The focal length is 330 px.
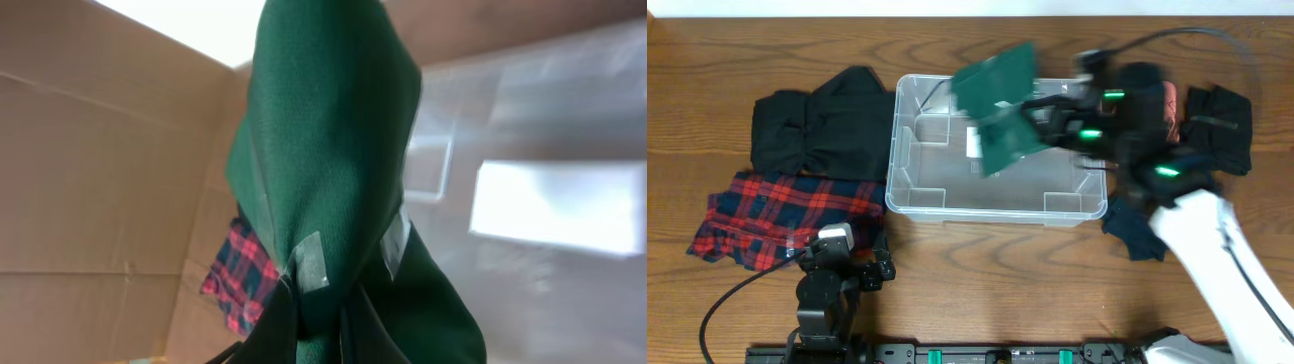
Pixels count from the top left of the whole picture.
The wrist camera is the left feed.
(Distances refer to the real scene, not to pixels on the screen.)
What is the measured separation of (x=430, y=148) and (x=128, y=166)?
716 mm

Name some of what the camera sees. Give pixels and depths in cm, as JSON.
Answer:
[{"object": "white label", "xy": [557, 206], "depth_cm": 28.3}]

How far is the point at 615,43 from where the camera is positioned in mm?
280

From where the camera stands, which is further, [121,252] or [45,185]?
[121,252]

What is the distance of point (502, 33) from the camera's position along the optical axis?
0.359 meters

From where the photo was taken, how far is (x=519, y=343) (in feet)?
0.927

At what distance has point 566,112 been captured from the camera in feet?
0.964

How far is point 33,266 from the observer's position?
2.252 ft

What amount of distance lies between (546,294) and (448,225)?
0.349 feet

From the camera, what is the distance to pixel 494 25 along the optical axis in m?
0.368

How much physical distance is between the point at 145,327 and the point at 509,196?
88.8cm

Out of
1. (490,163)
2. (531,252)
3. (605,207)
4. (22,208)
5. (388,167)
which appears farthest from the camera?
(22,208)

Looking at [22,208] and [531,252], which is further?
[22,208]

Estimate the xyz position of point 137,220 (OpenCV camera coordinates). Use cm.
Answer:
(-45.2, 10.0, 80.8)

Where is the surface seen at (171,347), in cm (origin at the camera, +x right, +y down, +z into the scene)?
(-37.7, 42.1, 82.1)

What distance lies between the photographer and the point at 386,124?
10.3cm

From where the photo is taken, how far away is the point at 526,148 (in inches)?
12.26

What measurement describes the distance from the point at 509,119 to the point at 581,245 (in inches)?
5.27
